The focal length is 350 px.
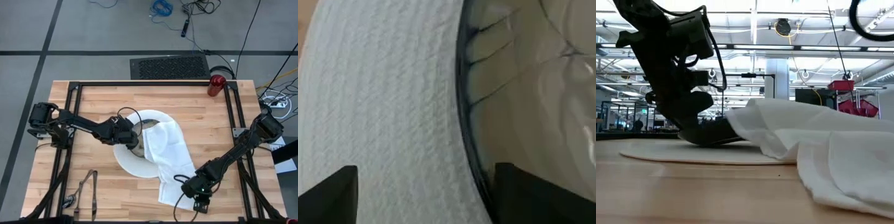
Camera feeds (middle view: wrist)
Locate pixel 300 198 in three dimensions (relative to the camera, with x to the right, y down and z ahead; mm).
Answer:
(-33, 19, 75)

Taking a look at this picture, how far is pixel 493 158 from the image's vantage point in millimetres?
122

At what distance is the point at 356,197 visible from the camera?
9.5 cm

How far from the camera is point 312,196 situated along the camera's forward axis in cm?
7.6

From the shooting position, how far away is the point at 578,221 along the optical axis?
0.072 m

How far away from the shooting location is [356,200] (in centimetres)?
9.5

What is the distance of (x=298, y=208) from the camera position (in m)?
0.069

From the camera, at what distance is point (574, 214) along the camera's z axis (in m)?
0.075

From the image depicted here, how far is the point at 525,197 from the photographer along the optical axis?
8.8cm

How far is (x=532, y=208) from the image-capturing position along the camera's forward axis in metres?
0.085
